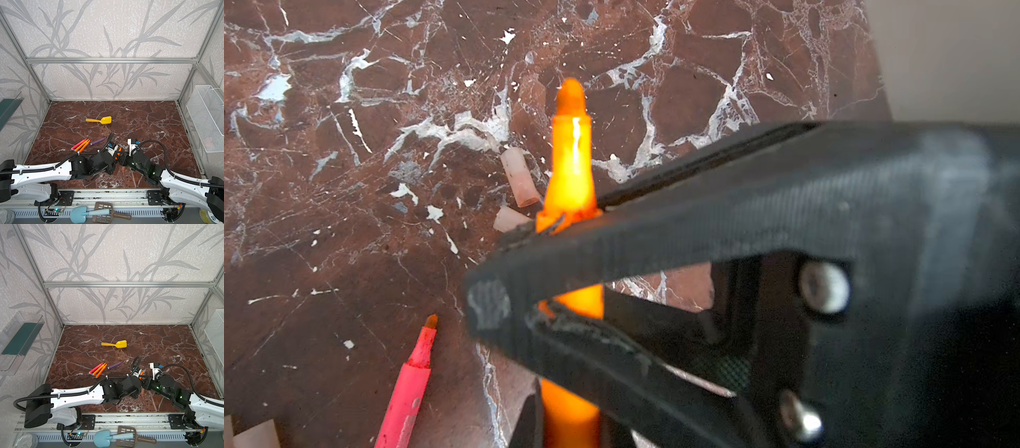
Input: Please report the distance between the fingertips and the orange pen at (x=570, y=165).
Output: 2.5 inches.
